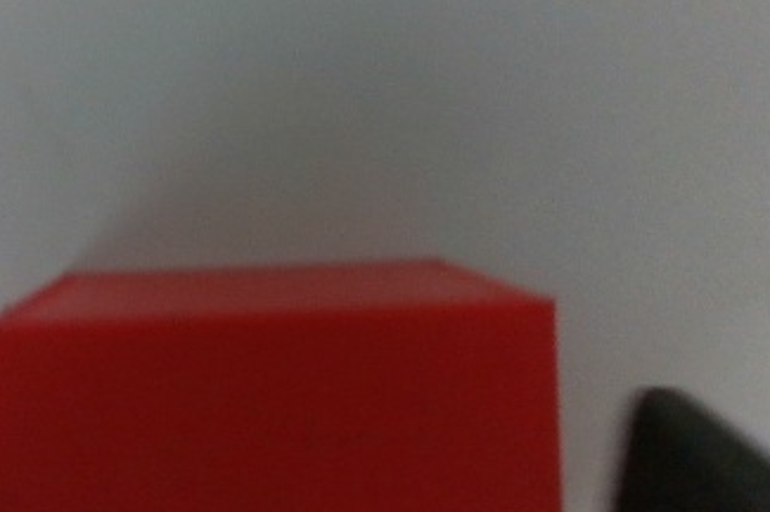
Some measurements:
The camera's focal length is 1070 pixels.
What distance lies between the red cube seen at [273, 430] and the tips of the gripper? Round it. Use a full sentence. The gap between the jaw tips and the red cube seen at [273, 430] is about 2 centimeters.
